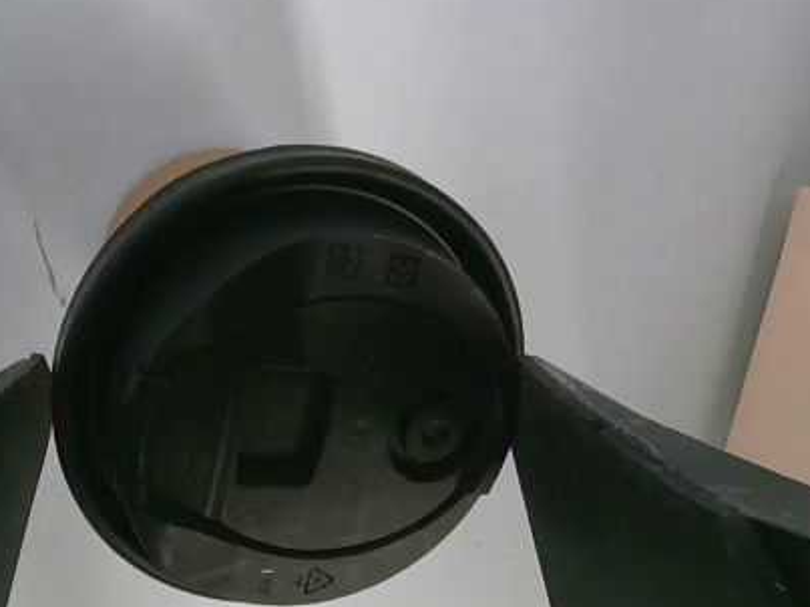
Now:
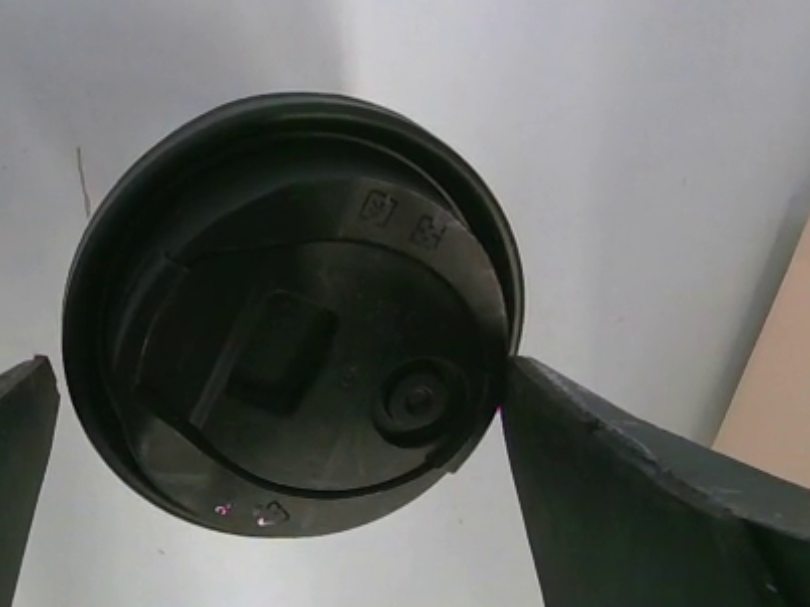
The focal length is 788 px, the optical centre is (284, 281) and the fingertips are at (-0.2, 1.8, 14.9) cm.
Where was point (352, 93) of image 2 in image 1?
[311, 133]
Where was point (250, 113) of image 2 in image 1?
[214, 181]
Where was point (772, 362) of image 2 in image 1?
[777, 353]
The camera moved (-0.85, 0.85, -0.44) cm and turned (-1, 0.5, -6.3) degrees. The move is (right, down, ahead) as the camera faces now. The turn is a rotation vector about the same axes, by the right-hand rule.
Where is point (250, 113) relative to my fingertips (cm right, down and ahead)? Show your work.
In image 1: (214, 181)
Lens distortion: small
With the camera's turn undone = (214, 181) rotated by (1, -0.5, 6.3) degrees = (219, 159)
Shift in y = 159 - 113 = 46 px
Pixels from centre = 159 - 281 = -122 px
Depth = (focal length * move down - pixels from centre * move ahead) / shift = (788 * 0.85 - (-122) * (-0.44)) / 46 = (669.8 - 53.68) / 46 = 616.12 / 46 = 13.4 cm
Right of the camera = (x - centre x) * depth / focal length = (250 - 284) * 13.4 / 788 = -0.6 cm
Down from the camera = (y - centre y) * depth / focal length = (113 - 281) * 13.4 / 788 = -2.9 cm
From the fingertips = (right, down, depth) - fingertips = (-0.6, -2.9, 13.4) - (-0.2, 1.8, 14.9) = (-0.4, -4.7, -1.5) cm
Would closing now pinch that exact spot? no
